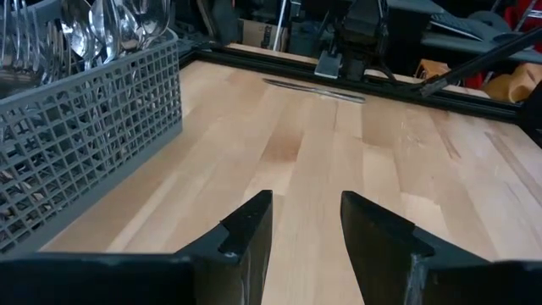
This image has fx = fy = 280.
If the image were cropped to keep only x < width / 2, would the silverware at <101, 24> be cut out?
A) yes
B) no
B
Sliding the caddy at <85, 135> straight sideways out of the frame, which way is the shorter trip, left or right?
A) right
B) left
B
